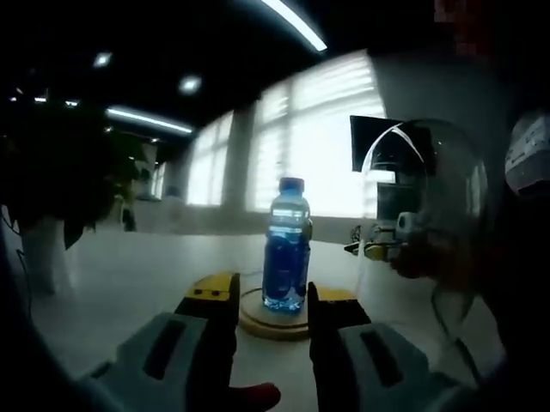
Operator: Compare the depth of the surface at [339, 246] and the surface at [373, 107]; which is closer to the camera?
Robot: surface at [339, 246]
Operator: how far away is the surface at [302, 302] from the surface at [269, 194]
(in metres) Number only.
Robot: 1.89
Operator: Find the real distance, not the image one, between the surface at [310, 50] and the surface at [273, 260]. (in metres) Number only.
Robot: 2.90
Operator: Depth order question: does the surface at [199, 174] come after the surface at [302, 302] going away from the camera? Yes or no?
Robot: yes
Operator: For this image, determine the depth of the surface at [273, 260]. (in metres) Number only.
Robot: 0.26
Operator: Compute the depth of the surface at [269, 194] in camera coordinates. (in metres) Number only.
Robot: 2.13
